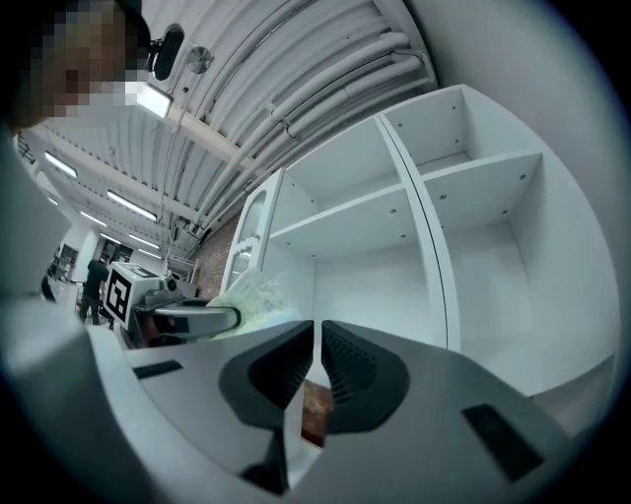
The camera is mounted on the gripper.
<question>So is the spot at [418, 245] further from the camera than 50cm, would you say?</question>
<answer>No.</answer>
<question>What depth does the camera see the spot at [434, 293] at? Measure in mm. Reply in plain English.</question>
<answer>The depth of the spot at [434, 293] is 153mm.</answer>
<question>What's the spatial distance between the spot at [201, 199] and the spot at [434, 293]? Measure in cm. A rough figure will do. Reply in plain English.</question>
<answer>The 3D distance between the spot at [201, 199] and the spot at [434, 293] comes to 320cm.</answer>
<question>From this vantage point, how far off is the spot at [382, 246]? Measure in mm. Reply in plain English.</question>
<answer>Measured from the camera, the spot at [382, 246] is 444mm away.</answer>
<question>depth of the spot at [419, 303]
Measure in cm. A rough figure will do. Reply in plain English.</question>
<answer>The spot at [419, 303] lies at roughly 34cm from the camera.</answer>
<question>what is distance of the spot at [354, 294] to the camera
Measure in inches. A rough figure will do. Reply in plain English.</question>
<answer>Looking through the camera, the spot at [354, 294] is about 18in away.</answer>
